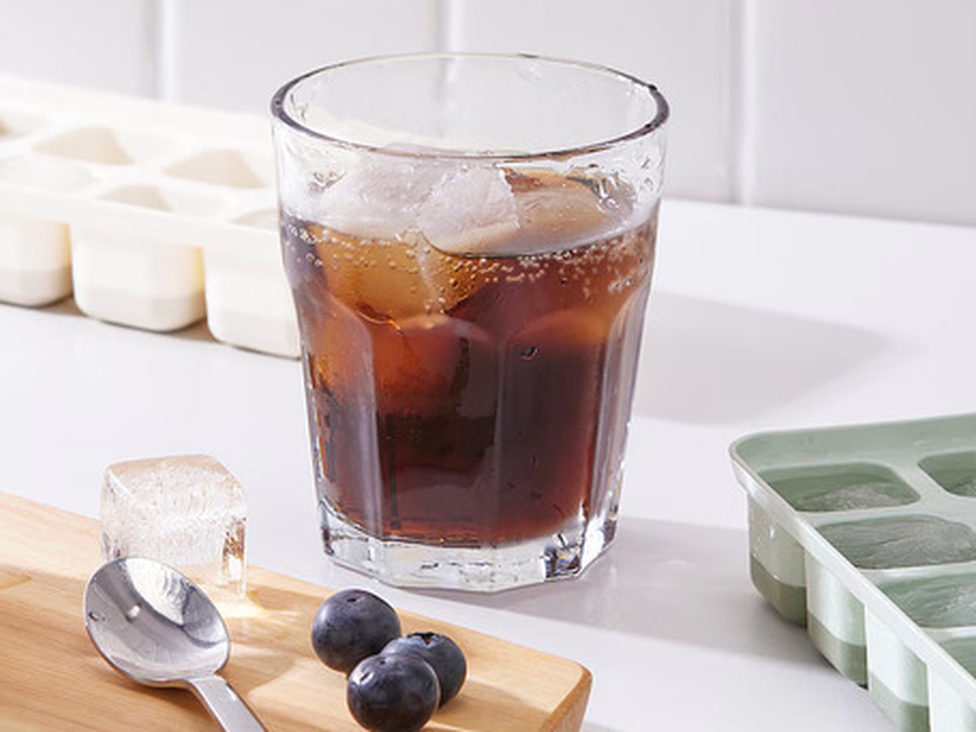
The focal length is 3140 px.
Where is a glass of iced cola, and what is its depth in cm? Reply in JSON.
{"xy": [469, 307], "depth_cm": 68.7}
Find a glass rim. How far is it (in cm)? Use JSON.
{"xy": [471, 155], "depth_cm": 67.9}
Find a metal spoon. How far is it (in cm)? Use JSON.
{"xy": [193, 658], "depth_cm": 65.3}
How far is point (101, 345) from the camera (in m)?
0.880
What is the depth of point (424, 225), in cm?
68.2
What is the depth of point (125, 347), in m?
0.878
